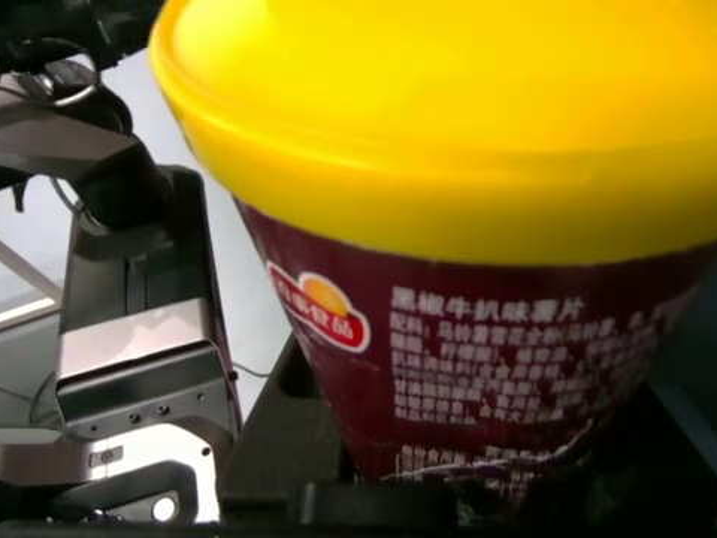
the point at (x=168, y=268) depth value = 519 mm
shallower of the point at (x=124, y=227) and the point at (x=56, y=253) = the point at (x=124, y=227)
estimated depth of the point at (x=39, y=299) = 1682 mm
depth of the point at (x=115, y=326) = 481 mm
